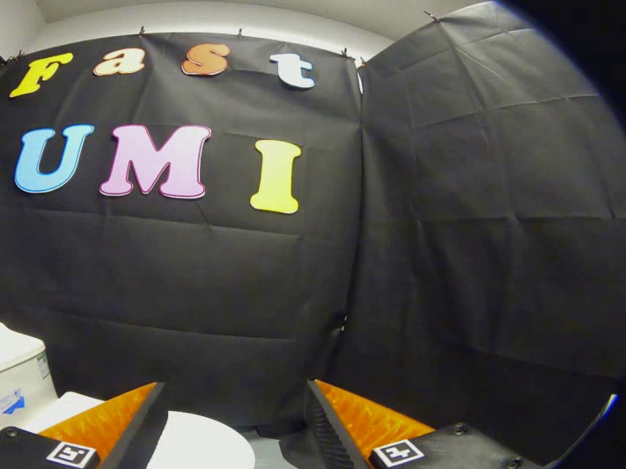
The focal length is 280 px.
Of pixel (306, 292) and pixel (467, 195), the one sitting further away is pixel (306, 292).
Relative to the camera, pixel (311, 123) is deeper than pixel (108, 281) by 35.1 cm.
In camera coordinates, pixel (411, 395) has a depth of 70.5 cm.
Relative to the camera, pixel (420, 223) sits at a depth of 87.2 cm.
From the lens, pixel (270, 128) is about 104.0 cm away.
In the real scene, pixel (420, 223) and pixel (270, 128) are separated by 68.0 cm, point to point.
The vector from pixel (108, 281) to pixel (306, 292) has a length of 70.9 cm.
